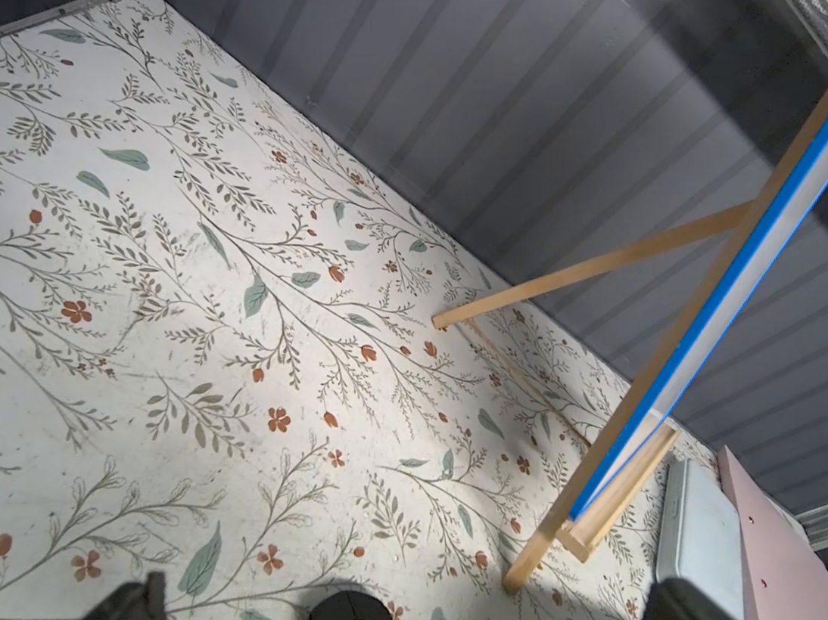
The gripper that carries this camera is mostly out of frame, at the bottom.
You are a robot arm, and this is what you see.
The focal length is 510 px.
fingertip-to-floral table cover at column 26, row 334 distance (meters):
0.257
gripper advance to level with the easel at column 599, row 270 (meters):
0.301
the easel at column 599, row 270 left or right of hand:
right
